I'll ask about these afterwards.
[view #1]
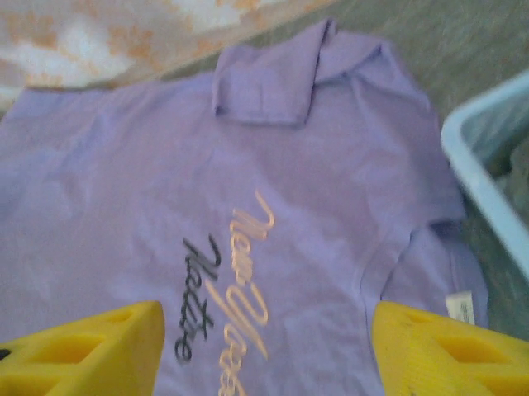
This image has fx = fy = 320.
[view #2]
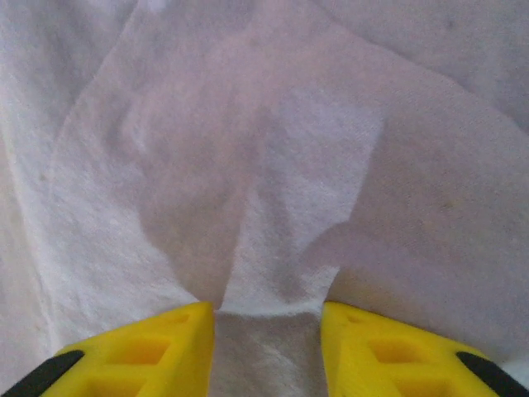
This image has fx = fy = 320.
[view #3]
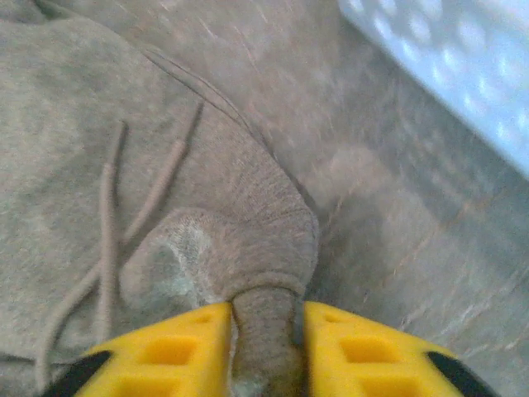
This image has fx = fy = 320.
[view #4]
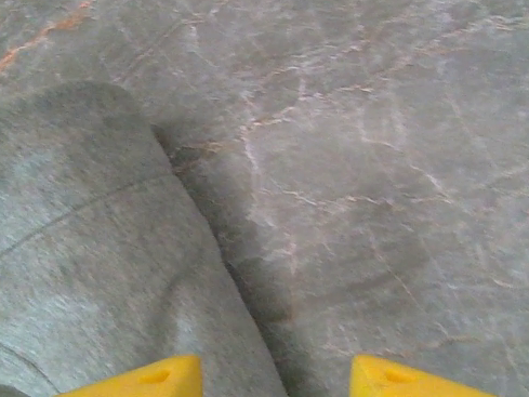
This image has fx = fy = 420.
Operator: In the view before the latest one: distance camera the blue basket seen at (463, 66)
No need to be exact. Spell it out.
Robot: Ten centimetres.
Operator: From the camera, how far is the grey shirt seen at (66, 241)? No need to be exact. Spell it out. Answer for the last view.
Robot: Fifteen centimetres.
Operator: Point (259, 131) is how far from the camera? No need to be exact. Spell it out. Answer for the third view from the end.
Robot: Ten centimetres.
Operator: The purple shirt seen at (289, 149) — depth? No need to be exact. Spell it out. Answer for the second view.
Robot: Ten centimetres.
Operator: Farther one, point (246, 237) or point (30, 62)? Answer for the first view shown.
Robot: Point (30, 62).
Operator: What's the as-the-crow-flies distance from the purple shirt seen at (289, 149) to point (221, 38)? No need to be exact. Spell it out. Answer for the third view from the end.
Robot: Four centimetres.
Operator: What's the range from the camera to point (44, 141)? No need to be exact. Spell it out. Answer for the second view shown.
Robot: Thirteen centimetres.
